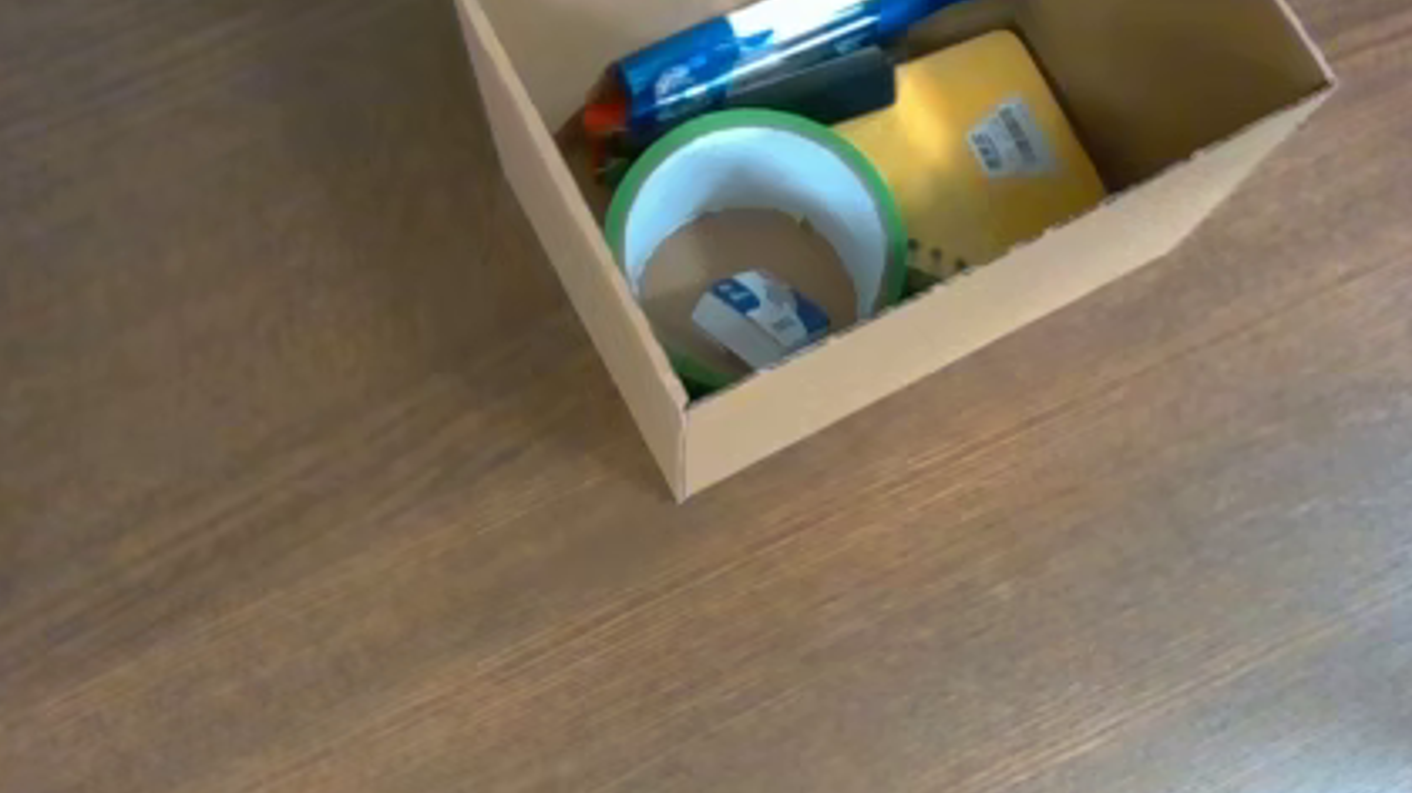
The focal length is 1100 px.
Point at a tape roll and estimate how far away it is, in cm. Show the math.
Location: (748, 159)
Opposite edges: (616, 193), (903, 224)
Size in pixels = √((903 − 616)² + (224 − 193)²) = 289 px
Physical size ≈ 8.6 cm
Distance = focal length × physical size ÷ size in pixels = 1100 × 8.6 ÷ 289 = 32.7 cm
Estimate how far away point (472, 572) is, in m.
0.357
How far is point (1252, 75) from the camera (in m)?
0.296
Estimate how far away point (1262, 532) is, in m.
0.362
